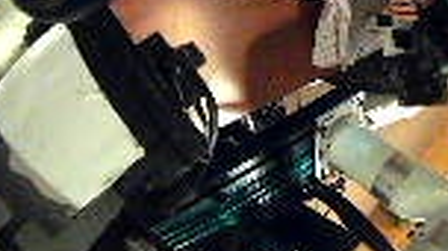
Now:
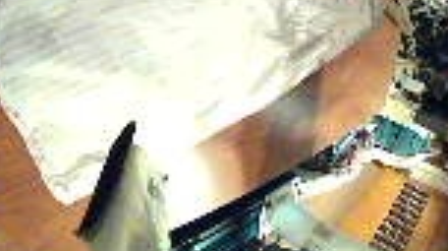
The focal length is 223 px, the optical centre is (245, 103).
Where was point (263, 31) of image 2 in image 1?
out of view
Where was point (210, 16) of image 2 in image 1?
out of view
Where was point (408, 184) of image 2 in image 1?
out of view
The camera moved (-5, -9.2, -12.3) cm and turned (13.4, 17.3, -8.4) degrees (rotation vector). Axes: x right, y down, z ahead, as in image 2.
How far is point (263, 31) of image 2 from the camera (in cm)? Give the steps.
Match in image 1: out of view, so can't triangulate
Depth ≈ 23.9 cm
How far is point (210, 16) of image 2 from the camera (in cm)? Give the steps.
Match in image 1: out of view, so can't triangulate
Depth ≈ 19.4 cm
